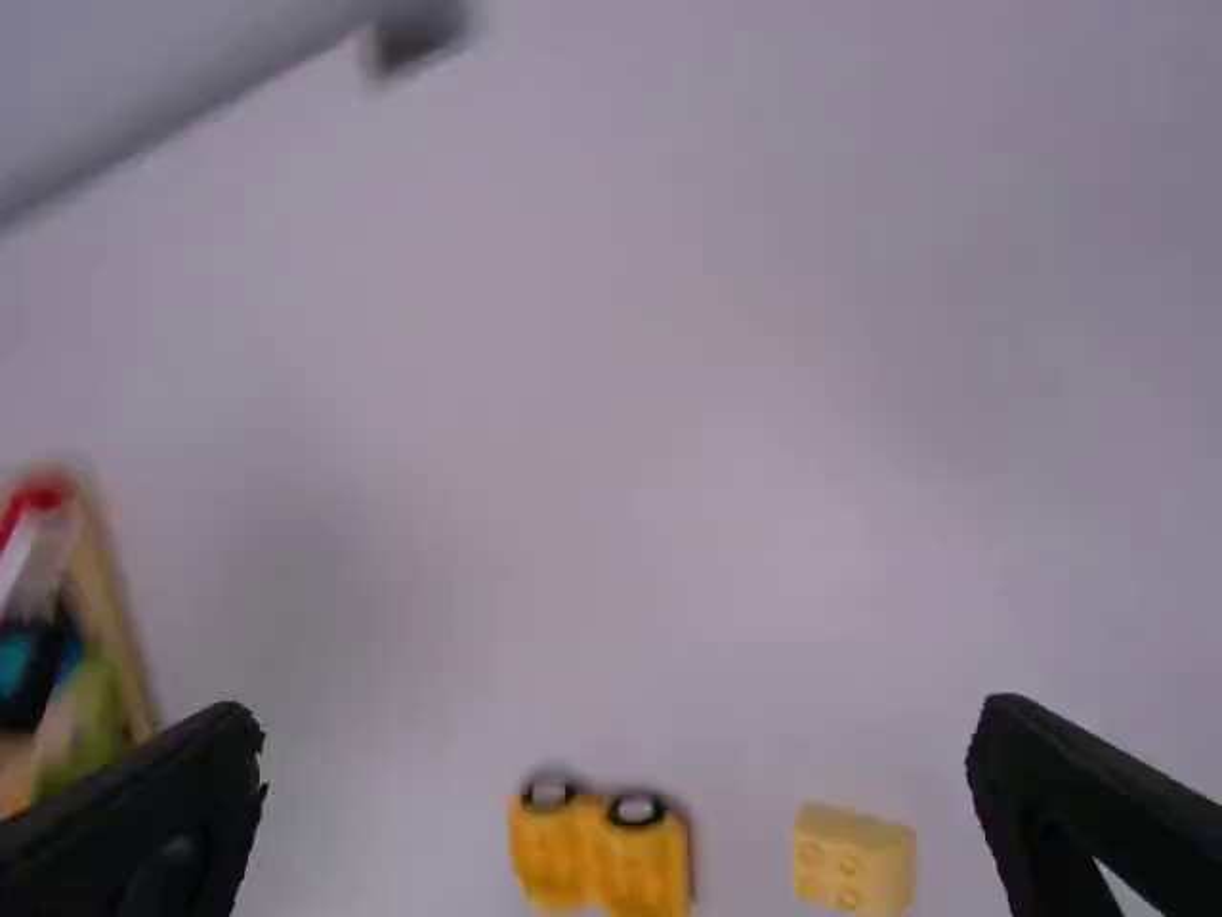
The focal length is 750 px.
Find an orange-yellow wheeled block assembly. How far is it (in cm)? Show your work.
Position in the image: (596, 853)
Edges: (509, 838), (692, 851)
Apparent span = sqrt((692 - 509)**2 + (851 - 838)**2) = 183 px
Actual span ~ 9.4 cm
Distance = focal length * actual span / apparent span = 750 * 9.4 / 183 = 38.5 cm
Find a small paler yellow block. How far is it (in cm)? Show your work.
Position in the image: (854, 862)
Edges: (794, 848), (915, 876)
Apparent span = sqrt((915 - 794)**2 + (876 - 848)**2) = 124 px
Actual span ~ 5.3 cm
Distance = focal length * actual span / apparent span = 750 * 5.3 / 124 = 32.1 cm
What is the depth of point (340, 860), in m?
0.48
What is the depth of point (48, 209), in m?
0.51
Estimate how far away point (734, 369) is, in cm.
32.1
